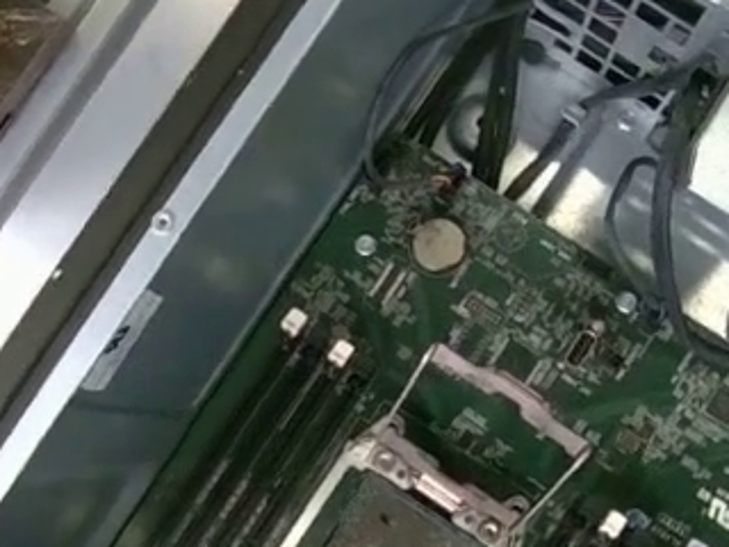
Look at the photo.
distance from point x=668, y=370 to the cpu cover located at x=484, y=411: 71 millimetres
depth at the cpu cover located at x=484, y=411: 334 millimetres
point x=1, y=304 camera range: 377 millimetres
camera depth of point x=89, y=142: 387 millimetres
